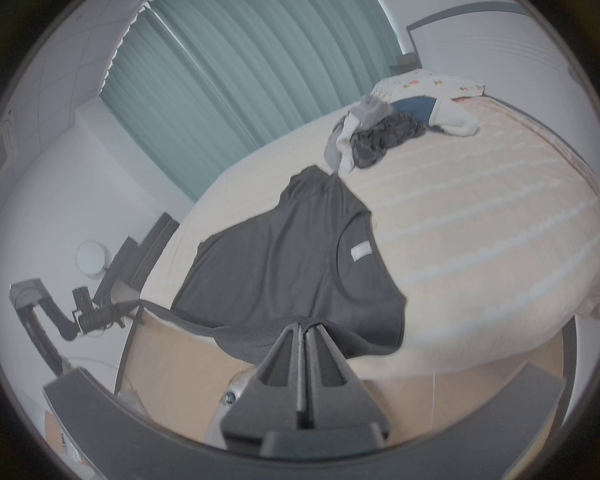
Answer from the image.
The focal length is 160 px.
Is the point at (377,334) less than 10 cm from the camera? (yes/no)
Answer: no
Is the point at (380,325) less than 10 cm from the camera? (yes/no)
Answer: no
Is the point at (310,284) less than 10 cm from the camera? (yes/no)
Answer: no
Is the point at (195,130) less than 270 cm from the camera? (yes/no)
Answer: yes
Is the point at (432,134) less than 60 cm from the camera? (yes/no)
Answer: yes
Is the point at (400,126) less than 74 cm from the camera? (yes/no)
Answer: yes
